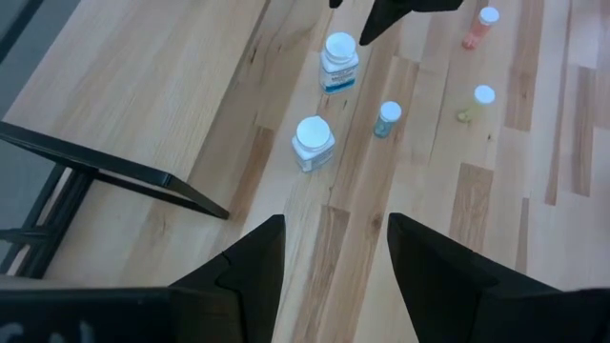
How far must the arm move sideways so the gripper is aligned with the white bottle seen at 315,138 (centimeters)? Use signs: + is left. Answer: 0.3
How do I get my jaws over to the small bottle seen at 337,56? Need all three directions. (in centimeters) Positive means left and down and forward. Answer: [-2.7, -6.3, 32.3]
Forward gap along the approach axis between gripper tips and the white bottle seen at 315,138 (centimeters)? Answer: 25.6
